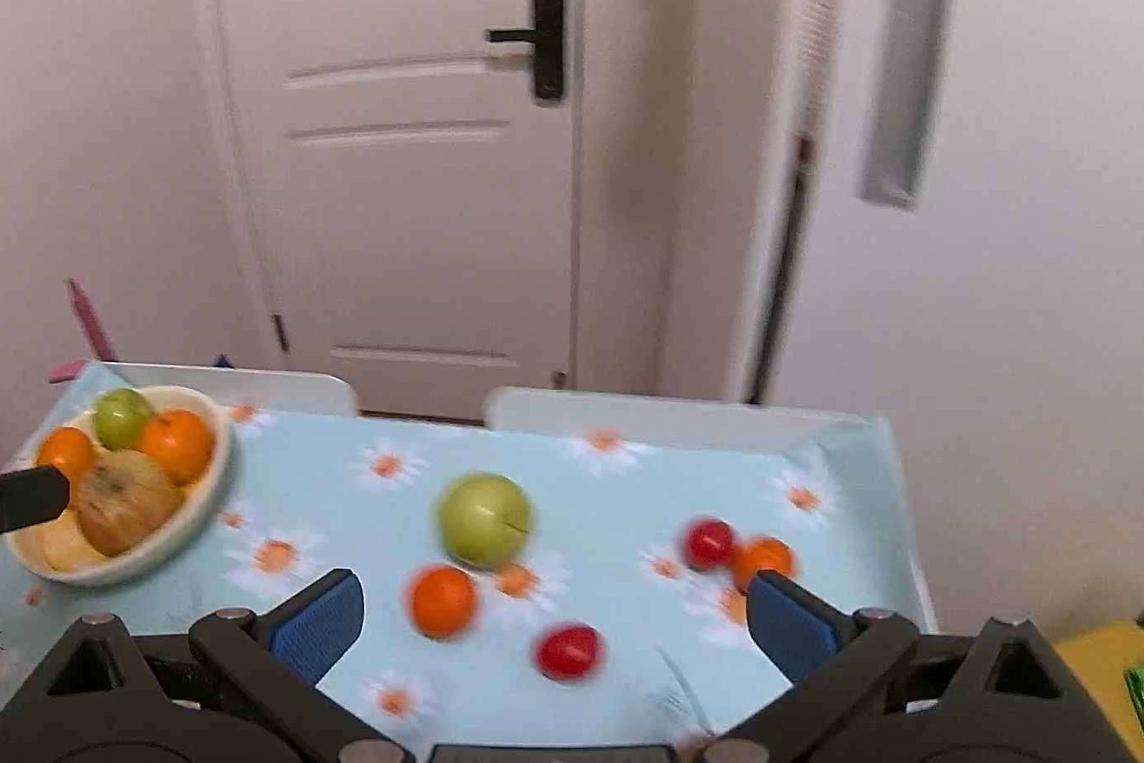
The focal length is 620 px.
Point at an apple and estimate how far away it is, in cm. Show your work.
Location: (484, 516)
Opposite edges: (441, 498), (527, 541)
Apparent size = sqrt((527 - 441)^2 + (541 - 498)^2) = 96 px
True size: about 5.4 cm
Depth = focal length * true size / apparent size = 620 * 5.4 / 96 = 34.9 cm
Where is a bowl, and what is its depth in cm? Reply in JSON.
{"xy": [202, 493], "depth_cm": 35.6}
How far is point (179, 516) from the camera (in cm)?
33.7
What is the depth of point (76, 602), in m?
0.318
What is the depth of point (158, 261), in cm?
107.3
